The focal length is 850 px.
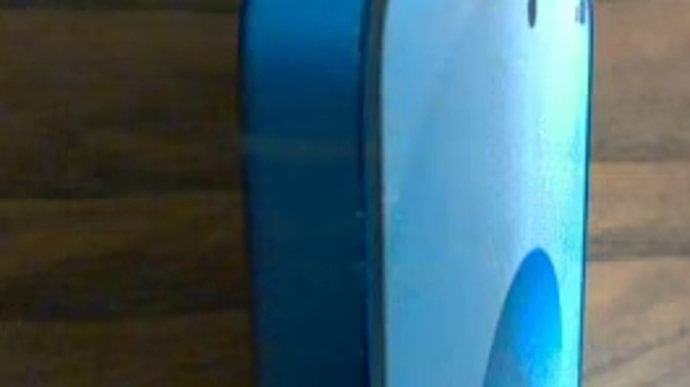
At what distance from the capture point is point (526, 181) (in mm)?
79

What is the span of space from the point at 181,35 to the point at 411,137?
0.04 meters

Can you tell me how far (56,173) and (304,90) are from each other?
39 mm

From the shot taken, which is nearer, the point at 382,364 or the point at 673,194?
the point at 382,364

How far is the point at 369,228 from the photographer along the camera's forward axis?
0.171 feet

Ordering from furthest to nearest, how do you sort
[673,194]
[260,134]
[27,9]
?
[673,194] > [27,9] > [260,134]

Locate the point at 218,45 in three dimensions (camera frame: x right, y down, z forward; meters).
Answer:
(-0.012, -0.015, 0.087)

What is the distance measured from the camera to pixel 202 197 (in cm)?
8.9

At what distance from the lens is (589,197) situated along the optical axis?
11.3 centimetres

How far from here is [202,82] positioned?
8.7cm

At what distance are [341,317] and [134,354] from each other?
4.2 centimetres

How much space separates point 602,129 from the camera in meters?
0.11

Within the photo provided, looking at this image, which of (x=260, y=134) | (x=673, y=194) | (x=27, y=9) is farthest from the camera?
(x=673, y=194)

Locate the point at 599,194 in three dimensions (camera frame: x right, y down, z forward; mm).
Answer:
(35, 0, 114)

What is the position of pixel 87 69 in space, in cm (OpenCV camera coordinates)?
(-2.3, -1.1, 8.2)

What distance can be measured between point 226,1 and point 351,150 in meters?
0.04

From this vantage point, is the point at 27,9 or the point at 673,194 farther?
the point at 673,194

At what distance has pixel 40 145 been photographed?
0.08m

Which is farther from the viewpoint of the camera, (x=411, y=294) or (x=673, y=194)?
(x=673, y=194)

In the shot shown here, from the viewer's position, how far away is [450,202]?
0.06 m

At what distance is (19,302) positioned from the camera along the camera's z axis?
0.271 feet

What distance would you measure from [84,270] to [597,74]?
67 millimetres
